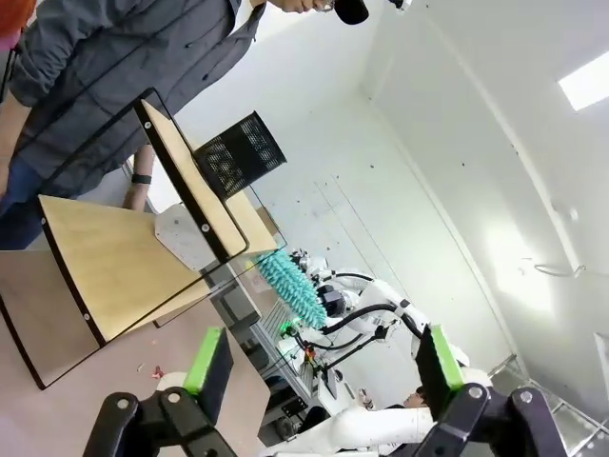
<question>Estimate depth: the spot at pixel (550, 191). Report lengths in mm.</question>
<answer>Estimated at 1758 mm.</answer>
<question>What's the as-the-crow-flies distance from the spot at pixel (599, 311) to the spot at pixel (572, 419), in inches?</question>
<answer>My estimate is 56.0 in.</answer>
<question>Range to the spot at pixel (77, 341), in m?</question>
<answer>Looks like 0.461 m.</answer>
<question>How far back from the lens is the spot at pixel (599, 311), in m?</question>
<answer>I'd say 1.729 m.</answer>
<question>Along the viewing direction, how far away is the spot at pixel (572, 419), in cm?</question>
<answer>222.0 cm or so.</answer>
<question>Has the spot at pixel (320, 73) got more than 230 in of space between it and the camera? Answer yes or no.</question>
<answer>No.</answer>
